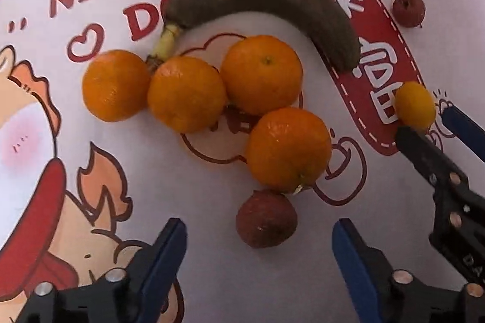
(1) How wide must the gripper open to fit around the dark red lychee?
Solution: 0.031 m
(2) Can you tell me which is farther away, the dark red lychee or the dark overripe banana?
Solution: the dark overripe banana
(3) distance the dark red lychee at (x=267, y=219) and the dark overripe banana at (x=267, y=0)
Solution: 0.133 m
